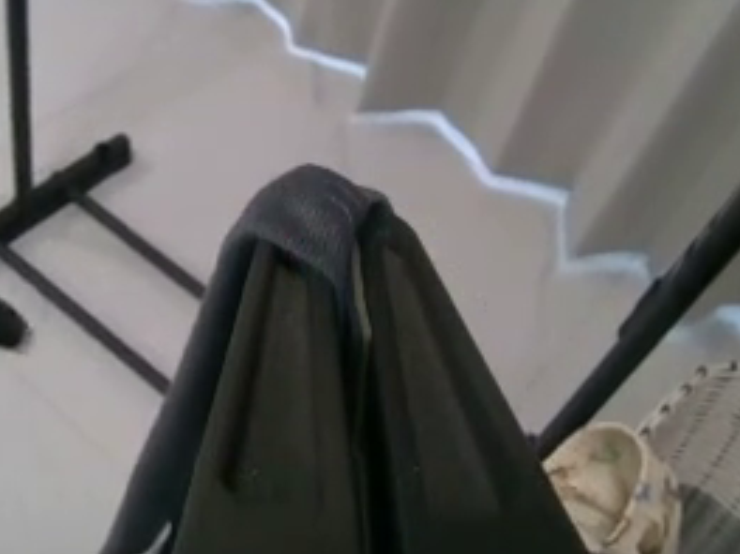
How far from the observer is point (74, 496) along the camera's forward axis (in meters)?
1.000

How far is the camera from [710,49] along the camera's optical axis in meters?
1.184

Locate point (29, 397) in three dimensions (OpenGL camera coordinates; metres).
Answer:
(-0.410, -0.146, -1.053)

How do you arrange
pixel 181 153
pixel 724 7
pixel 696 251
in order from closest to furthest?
pixel 696 251 → pixel 724 7 → pixel 181 153

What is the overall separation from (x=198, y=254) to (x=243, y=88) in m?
0.376

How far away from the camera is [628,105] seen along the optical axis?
4.389 ft

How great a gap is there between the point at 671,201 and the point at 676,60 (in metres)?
0.215

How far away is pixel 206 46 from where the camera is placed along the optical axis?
1547 mm

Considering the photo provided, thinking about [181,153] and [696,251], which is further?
[181,153]

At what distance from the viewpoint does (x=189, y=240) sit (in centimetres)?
127.9

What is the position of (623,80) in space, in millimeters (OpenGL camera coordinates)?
(352, 280, -1329)

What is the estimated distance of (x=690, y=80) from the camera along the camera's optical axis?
1217 mm

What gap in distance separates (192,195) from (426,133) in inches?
17.08

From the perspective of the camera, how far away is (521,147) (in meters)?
1.463

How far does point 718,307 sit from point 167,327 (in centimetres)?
80.3

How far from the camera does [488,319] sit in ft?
4.392

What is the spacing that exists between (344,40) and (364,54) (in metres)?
0.042

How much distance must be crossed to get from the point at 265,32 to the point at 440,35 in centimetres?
34.3

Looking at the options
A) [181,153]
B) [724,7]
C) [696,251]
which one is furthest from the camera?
[181,153]

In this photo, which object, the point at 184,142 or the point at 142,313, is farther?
the point at 184,142

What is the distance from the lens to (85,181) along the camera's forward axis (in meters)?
1.268

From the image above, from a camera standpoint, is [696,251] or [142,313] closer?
[696,251]

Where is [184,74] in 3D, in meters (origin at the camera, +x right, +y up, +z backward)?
(-0.314, 0.340, -1.488)
